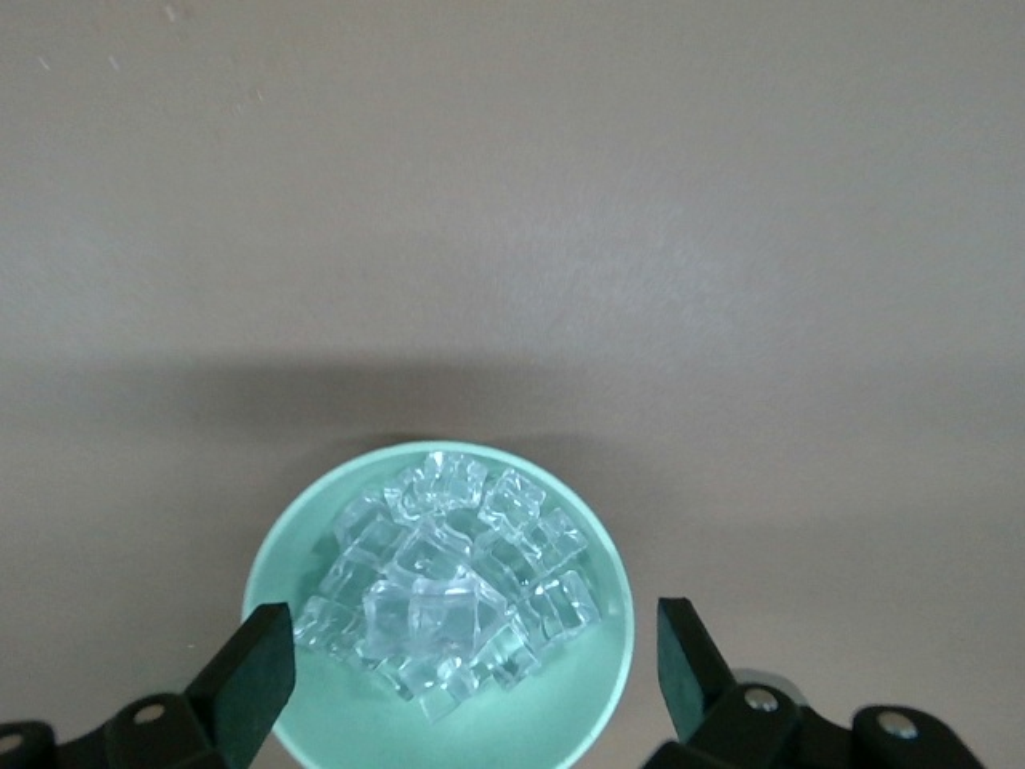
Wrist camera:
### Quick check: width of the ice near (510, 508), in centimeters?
2.0

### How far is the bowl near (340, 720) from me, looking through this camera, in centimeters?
23.0

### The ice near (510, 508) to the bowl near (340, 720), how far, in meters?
0.103

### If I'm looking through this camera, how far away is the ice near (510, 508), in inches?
8.9

